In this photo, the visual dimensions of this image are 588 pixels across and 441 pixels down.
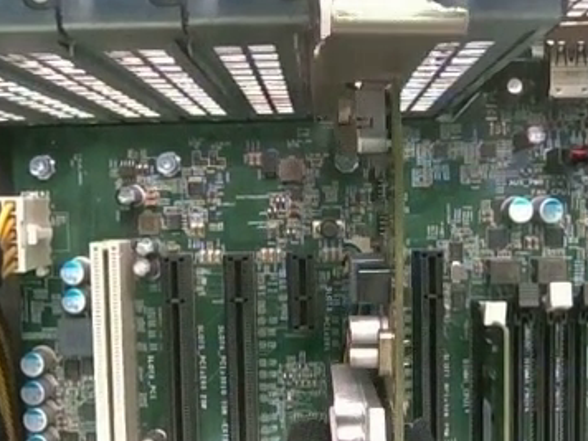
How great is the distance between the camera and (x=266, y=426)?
0.707 feet

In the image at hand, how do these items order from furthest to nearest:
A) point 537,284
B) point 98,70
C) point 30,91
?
point 537,284, point 30,91, point 98,70

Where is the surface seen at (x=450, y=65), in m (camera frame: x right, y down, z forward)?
(0.033, -0.033, 0.138)

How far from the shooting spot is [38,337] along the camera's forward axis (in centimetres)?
21.9

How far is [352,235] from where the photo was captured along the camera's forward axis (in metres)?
0.214

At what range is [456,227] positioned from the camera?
21.2 centimetres

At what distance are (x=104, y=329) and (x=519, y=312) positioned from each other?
5.10 inches

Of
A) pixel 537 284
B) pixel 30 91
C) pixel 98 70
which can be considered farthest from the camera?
pixel 537 284

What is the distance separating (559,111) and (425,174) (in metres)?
0.048

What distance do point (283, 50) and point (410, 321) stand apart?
0.116 m

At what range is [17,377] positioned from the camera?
21.3 cm

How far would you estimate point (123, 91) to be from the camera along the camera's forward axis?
16.1cm

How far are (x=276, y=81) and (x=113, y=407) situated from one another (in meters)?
0.119

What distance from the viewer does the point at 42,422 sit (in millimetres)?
212

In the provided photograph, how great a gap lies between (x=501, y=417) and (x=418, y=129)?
0.322 ft

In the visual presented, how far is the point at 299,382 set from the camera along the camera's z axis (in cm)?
21.5

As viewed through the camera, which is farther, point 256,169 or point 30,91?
point 256,169

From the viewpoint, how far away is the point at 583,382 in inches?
8.12

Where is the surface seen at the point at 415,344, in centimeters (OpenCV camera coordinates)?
(4.0, 4.1, 21.0)

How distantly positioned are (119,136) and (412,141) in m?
0.096

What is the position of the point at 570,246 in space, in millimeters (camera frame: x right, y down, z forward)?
(91, 9, 210)

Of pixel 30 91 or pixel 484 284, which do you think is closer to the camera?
pixel 30 91
